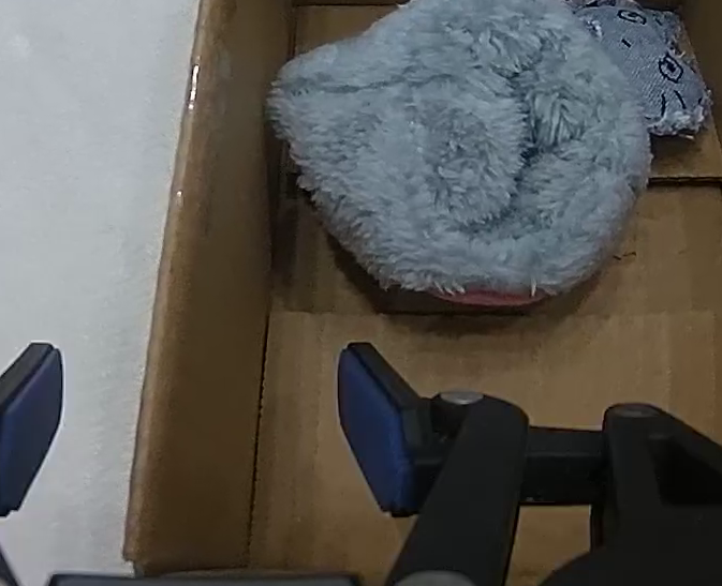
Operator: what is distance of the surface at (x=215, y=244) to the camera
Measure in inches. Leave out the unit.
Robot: 6.1
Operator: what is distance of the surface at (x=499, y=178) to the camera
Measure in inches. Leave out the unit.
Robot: 7.0
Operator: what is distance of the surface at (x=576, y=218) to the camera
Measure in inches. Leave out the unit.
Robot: 7.1
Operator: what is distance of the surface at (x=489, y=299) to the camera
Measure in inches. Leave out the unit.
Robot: 7.5
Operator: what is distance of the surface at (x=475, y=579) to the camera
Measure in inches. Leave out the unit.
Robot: 2.8
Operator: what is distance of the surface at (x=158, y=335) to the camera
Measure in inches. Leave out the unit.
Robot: 5.1
